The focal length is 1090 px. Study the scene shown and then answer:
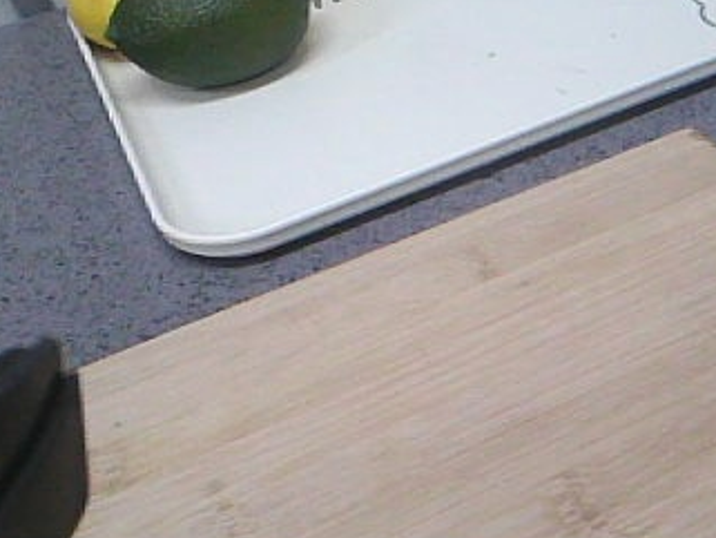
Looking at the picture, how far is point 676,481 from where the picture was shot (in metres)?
0.267

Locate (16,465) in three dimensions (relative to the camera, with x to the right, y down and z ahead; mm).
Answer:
(-27, 16, 94)

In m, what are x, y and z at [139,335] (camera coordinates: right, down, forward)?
(-0.071, 0.021, 0.371)

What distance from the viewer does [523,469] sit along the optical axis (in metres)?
0.279

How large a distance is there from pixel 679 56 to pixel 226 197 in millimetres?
193

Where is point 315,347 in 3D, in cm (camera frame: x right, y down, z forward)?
(-1.2, 2.3, 32.7)

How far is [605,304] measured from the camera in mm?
318

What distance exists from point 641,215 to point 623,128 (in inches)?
2.94

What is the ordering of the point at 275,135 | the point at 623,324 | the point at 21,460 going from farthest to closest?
the point at 275,135
the point at 623,324
the point at 21,460

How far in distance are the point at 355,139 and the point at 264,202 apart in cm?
4.8

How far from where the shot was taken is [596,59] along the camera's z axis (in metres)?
0.449

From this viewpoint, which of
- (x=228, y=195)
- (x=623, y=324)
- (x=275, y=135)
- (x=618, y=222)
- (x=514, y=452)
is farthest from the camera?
(x=275, y=135)

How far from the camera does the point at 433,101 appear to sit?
446mm

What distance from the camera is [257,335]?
1.101 ft

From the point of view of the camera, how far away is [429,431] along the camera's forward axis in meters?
0.294

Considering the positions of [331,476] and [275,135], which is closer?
[331,476]

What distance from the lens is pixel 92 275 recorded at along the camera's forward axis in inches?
15.80

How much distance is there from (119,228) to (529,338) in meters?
0.180

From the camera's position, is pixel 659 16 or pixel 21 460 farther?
pixel 659 16

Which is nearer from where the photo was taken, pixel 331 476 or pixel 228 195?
pixel 331 476

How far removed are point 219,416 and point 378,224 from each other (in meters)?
0.106

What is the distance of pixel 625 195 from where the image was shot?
1.166 feet

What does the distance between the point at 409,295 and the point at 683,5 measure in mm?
225
